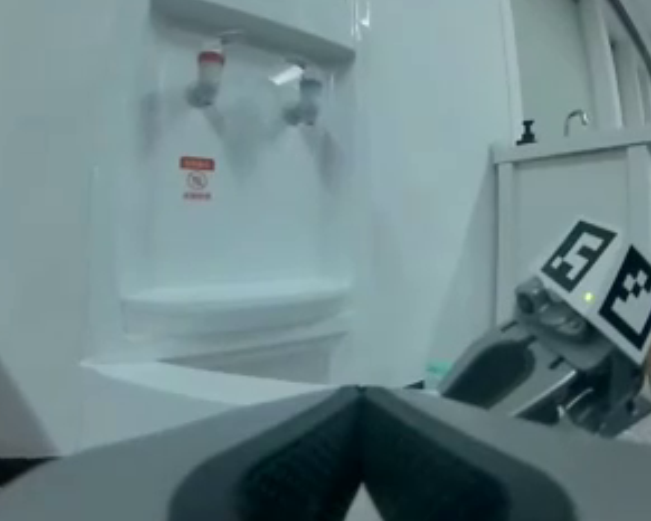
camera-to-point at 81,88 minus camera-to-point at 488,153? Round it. -51 cm.
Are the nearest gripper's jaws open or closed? Closed, with tips together
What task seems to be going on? Using a water dispenser, perhaps
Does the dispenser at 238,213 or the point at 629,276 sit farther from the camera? The dispenser at 238,213.
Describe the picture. A gripper's dark jaws point at a white water dispenser with two taps and a red warning label, while another gripper with black-and-white markers is at the right.
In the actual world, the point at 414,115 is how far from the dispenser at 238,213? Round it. 66 cm.
